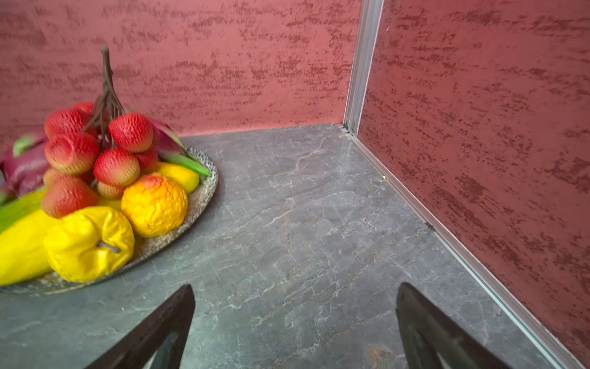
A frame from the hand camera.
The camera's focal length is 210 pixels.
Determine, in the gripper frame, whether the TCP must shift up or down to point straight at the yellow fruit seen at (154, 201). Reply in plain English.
To aim directly at the yellow fruit seen at (154, 201), the end effector must shift, in its own frame, down.
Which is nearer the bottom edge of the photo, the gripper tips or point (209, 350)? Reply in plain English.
Point (209, 350) is nearer the bottom of the photo than the gripper tips.
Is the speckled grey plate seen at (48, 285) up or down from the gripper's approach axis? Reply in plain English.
To aim directly at the speckled grey plate seen at (48, 285), the end effector must shift, in its own frame, down.
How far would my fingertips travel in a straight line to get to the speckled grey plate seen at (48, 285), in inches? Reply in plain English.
The separation between the fingertips and the speckled grey plate seen at (48, 285) measures 10.5 inches.
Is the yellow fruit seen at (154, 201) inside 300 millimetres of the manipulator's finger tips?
Yes
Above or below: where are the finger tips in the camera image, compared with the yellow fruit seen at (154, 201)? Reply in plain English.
The finger tips appear below the yellow fruit seen at (154, 201) in the camera image.
